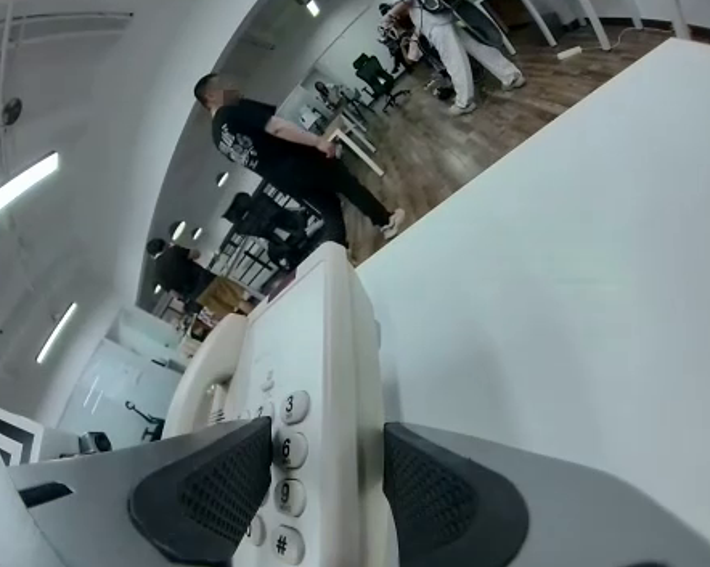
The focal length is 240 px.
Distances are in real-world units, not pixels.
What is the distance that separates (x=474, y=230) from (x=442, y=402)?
14.5cm

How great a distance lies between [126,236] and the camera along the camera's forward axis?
2840 mm

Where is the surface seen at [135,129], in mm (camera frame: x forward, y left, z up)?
(1875, 2447, 1860)

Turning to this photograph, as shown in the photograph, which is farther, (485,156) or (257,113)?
(485,156)

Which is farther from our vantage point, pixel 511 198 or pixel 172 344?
pixel 172 344

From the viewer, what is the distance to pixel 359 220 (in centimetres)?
232.4

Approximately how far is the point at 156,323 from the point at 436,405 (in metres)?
5.57

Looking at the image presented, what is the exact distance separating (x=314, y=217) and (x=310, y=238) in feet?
0.95

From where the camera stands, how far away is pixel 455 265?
0.20 metres

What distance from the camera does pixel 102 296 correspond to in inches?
127.25

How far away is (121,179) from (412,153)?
11.885ft

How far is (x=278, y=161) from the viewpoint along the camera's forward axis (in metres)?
1.22

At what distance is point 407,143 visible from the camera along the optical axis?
8.271 feet

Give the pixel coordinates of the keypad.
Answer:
(283, 497)

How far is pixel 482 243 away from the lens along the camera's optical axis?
193mm

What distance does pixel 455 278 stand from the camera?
19.6 cm

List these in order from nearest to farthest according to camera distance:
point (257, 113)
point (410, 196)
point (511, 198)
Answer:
point (511, 198) < point (257, 113) < point (410, 196)

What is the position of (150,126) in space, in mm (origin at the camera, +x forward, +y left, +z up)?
(1903, 2228, 1845)
